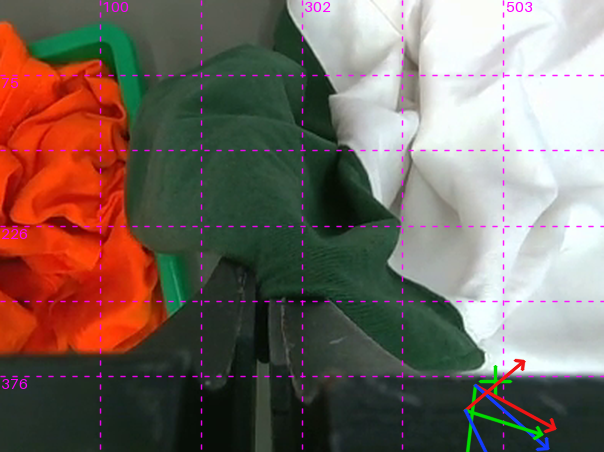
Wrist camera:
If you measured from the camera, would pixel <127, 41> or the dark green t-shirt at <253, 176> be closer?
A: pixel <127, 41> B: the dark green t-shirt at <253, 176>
B
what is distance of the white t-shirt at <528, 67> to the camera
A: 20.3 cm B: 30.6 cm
B
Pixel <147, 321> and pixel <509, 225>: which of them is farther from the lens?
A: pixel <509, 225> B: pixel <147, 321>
B
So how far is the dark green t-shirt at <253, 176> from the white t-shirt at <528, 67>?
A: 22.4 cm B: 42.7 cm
A
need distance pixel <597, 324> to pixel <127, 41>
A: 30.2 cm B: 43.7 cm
A
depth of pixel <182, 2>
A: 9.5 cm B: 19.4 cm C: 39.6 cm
C
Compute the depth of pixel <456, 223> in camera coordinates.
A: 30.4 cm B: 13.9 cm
A
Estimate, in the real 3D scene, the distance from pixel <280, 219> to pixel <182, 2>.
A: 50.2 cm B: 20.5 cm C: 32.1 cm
C
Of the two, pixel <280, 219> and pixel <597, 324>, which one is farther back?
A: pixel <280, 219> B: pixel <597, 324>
B
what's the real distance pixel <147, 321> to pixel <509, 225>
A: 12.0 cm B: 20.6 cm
B
